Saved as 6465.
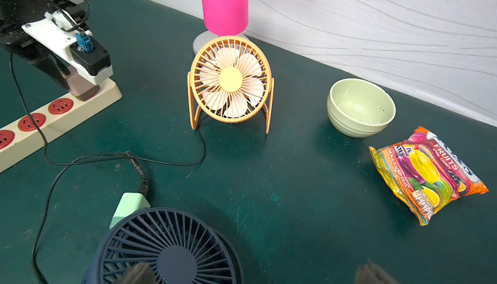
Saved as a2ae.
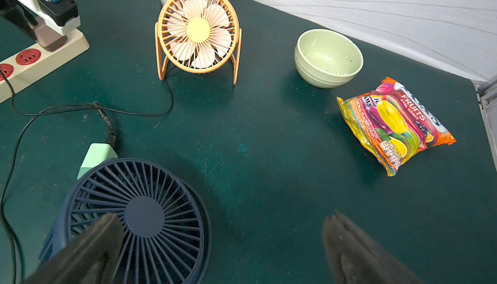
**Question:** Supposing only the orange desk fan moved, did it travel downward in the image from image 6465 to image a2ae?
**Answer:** no

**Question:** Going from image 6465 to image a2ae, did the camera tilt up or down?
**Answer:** down

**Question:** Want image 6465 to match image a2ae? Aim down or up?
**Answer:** down

